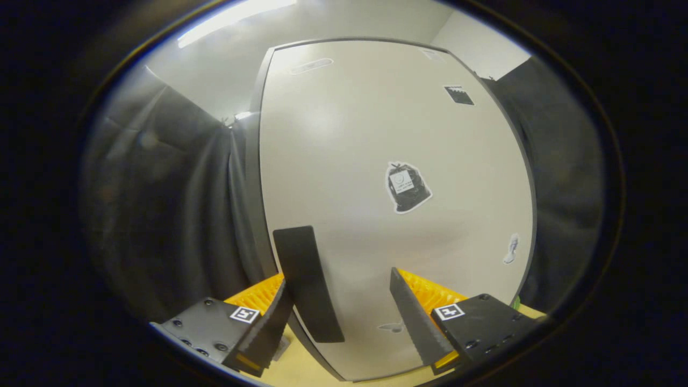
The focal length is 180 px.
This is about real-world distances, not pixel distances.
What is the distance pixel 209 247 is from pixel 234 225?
19.7 cm

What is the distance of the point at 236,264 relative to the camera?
0.681 metres

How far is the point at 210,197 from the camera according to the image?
2.086 feet

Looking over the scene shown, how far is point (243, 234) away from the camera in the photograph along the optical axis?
2.382 feet

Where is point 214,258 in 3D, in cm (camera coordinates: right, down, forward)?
(-59.5, 29.6, 56.8)

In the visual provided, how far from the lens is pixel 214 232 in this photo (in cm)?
61.9

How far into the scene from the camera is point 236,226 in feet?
2.404

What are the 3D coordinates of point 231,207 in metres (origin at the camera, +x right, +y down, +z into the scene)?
(-0.592, 0.038, 0.749)

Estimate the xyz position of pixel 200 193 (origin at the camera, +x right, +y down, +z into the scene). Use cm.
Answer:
(-66.4, -3.5, 57.9)

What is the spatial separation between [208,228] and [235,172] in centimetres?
36.3

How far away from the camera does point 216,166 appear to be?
27.29 inches

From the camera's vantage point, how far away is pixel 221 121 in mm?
729

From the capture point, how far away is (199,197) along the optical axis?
0.571 meters

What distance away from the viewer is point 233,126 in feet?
2.707
